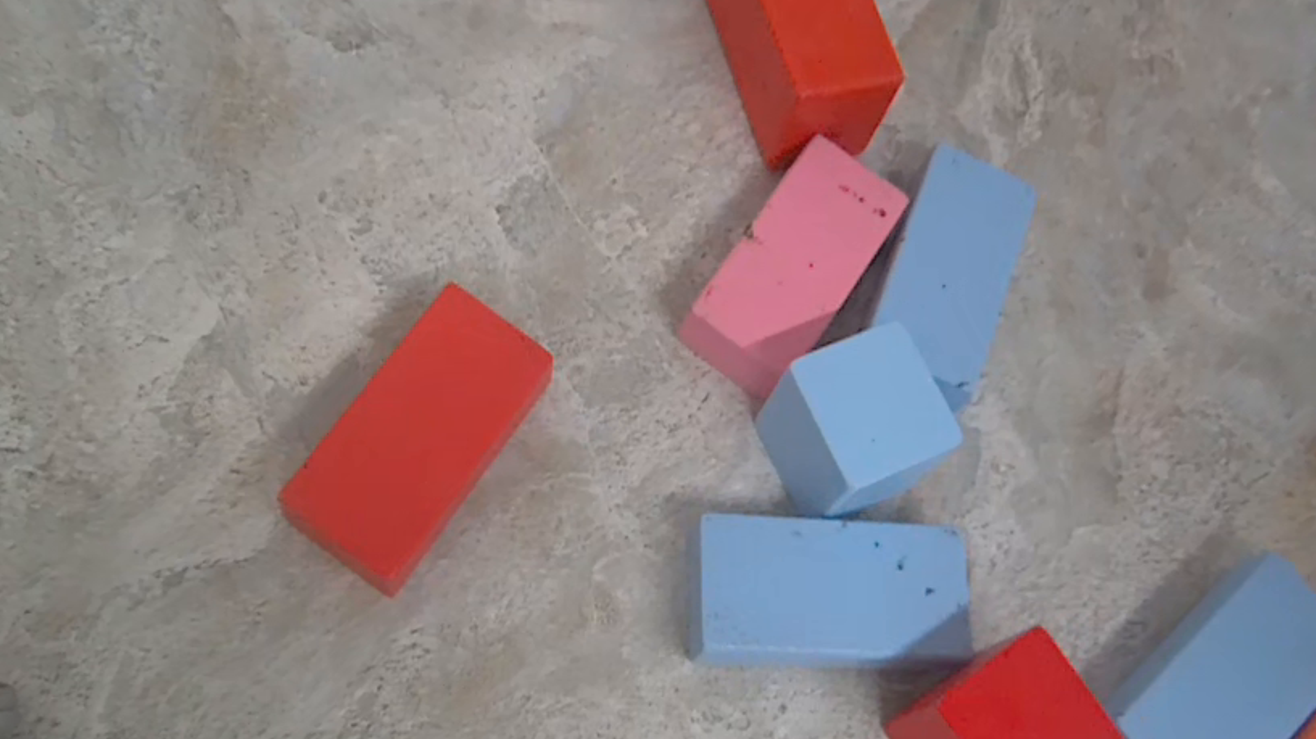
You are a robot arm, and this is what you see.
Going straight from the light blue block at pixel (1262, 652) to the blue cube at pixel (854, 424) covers 10.4 centimeters.
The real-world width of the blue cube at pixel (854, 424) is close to 3.8 centimeters.
